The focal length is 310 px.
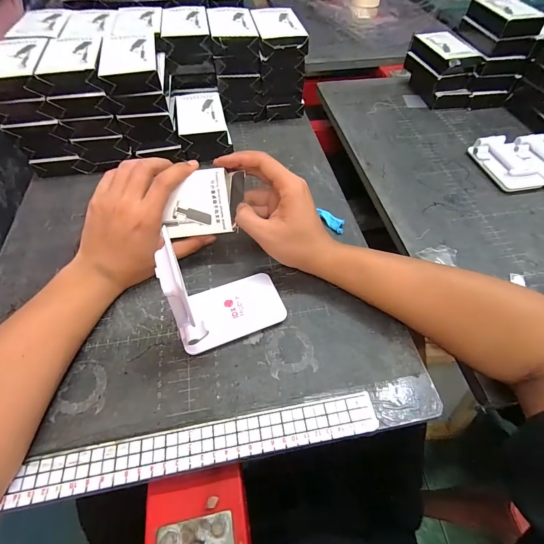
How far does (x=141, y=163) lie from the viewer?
317 mm

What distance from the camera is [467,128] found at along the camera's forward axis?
548 mm

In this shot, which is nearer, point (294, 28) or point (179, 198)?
point (179, 198)

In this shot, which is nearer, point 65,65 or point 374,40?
point 65,65

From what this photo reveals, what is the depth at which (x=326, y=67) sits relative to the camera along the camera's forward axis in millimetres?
704

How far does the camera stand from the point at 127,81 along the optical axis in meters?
0.395

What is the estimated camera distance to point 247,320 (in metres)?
0.330

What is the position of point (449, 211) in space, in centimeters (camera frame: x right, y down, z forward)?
(24.5, -8.4, 42.7)

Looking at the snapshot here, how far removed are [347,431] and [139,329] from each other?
0.743 feet

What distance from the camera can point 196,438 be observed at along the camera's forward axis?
0.272m

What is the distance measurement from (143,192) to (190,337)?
0.154m

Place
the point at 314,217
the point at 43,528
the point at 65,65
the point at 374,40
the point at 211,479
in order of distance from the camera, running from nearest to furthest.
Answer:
the point at 211,479, the point at 314,217, the point at 65,65, the point at 43,528, the point at 374,40

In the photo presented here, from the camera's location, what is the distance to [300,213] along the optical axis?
1.036ft

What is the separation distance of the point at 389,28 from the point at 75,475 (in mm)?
1091

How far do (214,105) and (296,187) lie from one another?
278mm

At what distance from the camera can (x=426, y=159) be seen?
0.495m

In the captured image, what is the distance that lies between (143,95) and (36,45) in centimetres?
15.8

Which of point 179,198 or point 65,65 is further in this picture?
point 65,65

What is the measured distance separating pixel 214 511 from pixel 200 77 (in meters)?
0.583

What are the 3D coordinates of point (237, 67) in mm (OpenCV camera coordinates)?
(-53, -320, 487)

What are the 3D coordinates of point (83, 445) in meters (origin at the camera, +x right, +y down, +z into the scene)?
(-0.158, 0.146, 0.268)

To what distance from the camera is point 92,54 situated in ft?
1.336

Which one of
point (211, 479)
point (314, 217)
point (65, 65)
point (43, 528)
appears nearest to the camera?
point (211, 479)
